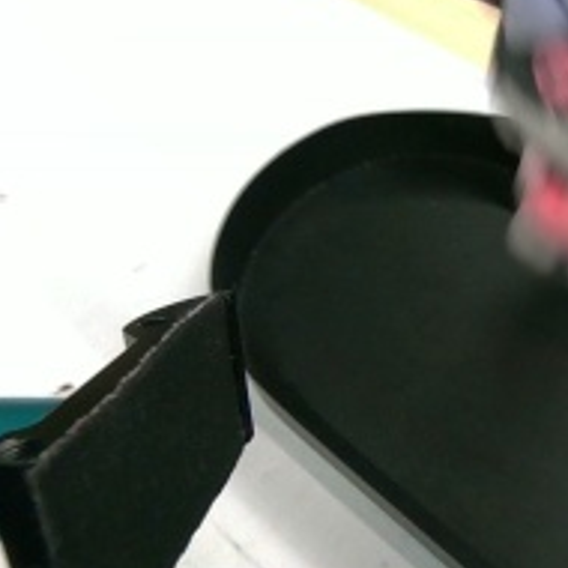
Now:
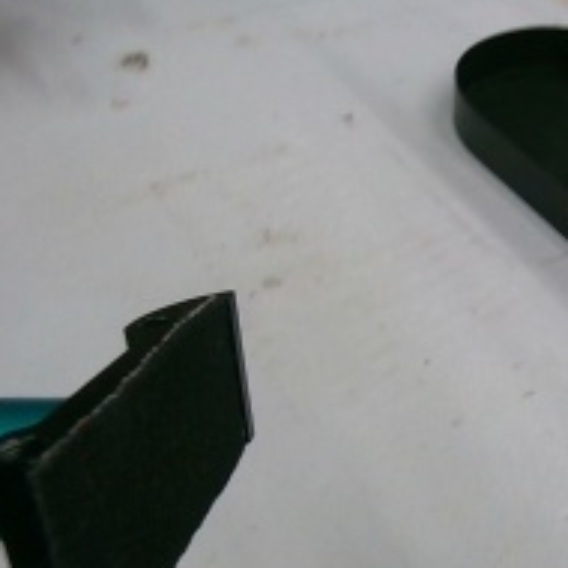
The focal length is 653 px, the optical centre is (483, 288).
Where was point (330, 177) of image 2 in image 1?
hidden
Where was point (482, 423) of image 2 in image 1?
out of view
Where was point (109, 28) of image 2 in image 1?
out of view
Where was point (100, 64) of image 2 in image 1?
out of view
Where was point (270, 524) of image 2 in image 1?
out of view
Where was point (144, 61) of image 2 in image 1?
out of view
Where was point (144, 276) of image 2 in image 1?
out of view
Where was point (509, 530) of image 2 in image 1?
out of view
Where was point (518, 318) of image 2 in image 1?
out of view
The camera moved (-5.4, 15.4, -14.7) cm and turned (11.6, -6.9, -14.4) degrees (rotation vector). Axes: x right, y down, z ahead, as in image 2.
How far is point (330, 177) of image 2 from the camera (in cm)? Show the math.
Same point in image 1: hidden, so can't triangulate
Depth: about 35.3 cm
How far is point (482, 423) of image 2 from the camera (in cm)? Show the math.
Same point in image 1: out of view, so can't triangulate
Depth: about 25.3 cm
